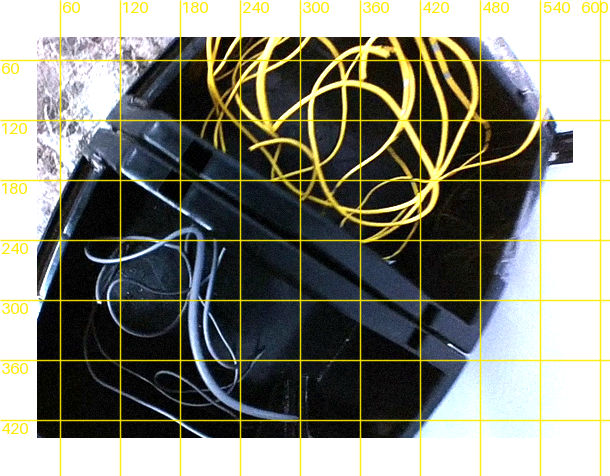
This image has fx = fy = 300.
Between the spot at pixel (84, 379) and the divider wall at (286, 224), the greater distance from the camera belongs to the spot at pixel (84, 379).
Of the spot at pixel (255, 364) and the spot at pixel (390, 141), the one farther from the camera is the spot at pixel (255, 364).
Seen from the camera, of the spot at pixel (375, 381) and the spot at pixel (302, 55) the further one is the spot at pixel (302, 55).
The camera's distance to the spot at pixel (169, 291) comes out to 14.2 centimetres.
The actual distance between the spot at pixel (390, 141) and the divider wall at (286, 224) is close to 7.0 centimetres.
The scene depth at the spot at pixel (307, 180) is 15.7 centimetres.
